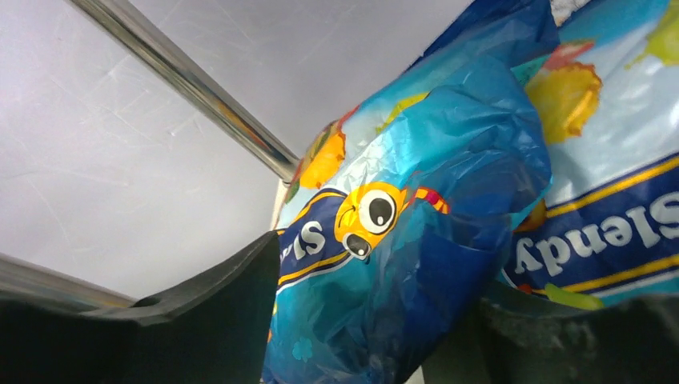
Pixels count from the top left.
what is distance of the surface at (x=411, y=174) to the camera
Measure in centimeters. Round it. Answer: 12 centimeters
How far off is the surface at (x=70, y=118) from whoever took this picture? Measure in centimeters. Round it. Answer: 28 centimeters
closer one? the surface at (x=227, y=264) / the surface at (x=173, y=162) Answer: the surface at (x=227, y=264)
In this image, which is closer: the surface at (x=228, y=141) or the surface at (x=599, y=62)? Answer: the surface at (x=599, y=62)
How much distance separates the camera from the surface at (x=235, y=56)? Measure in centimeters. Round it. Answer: 30 centimeters
